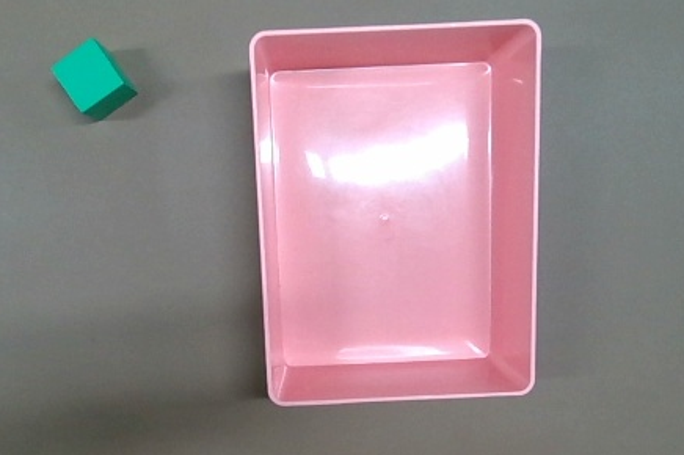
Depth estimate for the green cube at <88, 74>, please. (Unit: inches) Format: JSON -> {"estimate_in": 21.6}
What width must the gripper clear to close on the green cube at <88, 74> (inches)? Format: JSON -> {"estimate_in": 2.0}
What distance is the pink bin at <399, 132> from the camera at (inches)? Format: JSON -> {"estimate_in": 23.5}
